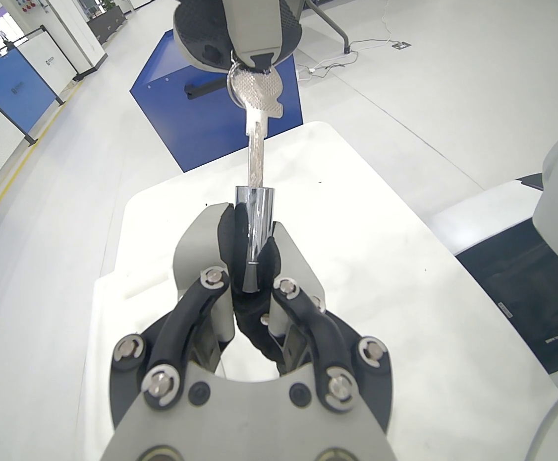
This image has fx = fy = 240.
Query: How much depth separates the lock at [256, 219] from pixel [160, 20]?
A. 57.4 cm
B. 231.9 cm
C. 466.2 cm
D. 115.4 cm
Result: C
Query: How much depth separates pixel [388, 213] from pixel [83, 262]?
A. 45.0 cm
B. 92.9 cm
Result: B
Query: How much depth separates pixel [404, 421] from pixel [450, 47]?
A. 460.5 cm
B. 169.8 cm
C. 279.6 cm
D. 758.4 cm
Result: B
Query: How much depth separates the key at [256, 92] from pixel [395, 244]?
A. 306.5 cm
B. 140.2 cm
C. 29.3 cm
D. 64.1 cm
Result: C
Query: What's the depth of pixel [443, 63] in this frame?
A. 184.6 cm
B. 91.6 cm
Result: A
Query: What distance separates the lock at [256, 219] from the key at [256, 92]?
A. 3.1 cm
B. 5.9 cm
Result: B
